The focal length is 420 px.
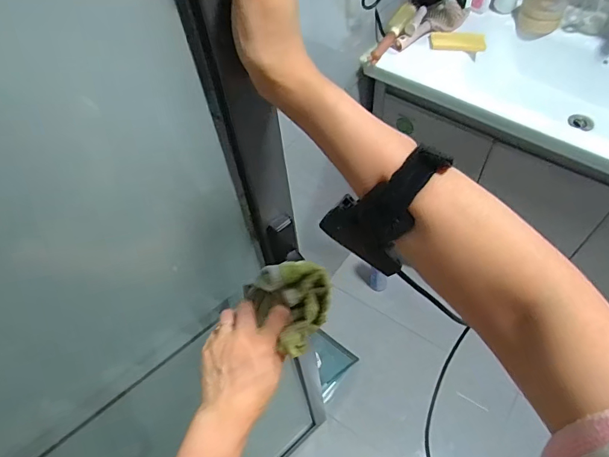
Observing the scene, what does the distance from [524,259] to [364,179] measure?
0.361 ft

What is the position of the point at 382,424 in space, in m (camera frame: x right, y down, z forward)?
(0.244, 0.607, 1.229)

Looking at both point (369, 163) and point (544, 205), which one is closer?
point (369, 163)

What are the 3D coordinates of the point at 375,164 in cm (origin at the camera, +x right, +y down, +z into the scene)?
(4.6, -4.0, 26.6)

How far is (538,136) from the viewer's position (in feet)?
2.970

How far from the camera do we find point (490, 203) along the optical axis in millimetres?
253

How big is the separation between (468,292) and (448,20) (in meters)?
1.039

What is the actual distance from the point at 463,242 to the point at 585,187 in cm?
88.4

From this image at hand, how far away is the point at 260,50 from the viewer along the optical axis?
26.7cm

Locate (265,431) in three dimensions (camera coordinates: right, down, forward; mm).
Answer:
(-112, 616, 1243)

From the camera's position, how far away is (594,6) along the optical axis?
993 mm

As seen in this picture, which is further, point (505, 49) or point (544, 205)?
point (505, 49)

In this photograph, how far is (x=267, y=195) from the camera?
419mm

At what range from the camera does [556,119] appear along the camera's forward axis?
1.277 m

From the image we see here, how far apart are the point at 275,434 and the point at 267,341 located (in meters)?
0.975

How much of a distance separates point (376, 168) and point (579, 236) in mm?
1079

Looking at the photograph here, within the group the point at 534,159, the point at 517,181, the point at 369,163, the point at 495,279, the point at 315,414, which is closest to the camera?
the point at 495,279

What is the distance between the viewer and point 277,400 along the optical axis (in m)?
1.275

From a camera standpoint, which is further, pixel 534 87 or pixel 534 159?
pixel 534 87

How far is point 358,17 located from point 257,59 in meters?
0.788

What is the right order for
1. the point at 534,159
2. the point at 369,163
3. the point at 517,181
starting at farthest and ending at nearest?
1. the point at 517,181
2. the point at 534,159
3. the point at 369,163

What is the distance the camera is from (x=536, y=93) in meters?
1.302

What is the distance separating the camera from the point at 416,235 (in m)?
0.267
